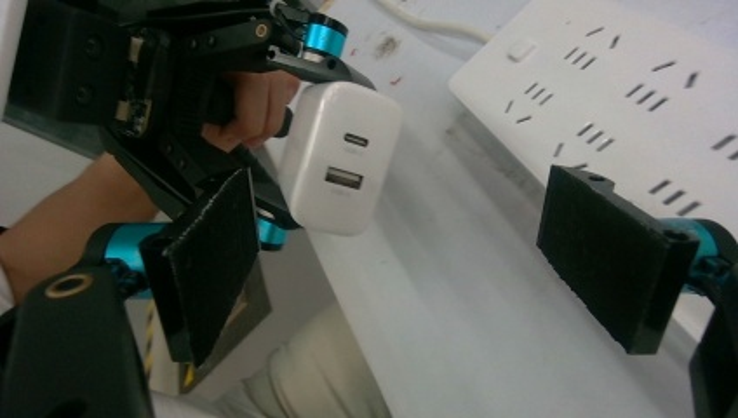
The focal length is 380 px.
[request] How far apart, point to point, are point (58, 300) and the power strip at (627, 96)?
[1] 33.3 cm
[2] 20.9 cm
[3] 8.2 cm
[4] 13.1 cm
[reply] 2
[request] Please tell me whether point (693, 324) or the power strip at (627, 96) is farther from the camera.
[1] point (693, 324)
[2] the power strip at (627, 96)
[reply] 2
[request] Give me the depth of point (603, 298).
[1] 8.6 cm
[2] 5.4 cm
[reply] 1
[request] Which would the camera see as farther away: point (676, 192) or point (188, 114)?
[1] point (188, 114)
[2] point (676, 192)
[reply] 1
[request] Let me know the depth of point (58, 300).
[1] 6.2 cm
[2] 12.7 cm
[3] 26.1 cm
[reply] 1
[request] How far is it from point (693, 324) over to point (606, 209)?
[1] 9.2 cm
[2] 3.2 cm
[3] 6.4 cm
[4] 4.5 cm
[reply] 3
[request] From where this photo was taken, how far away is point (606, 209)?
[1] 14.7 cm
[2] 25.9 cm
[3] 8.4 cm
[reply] 3
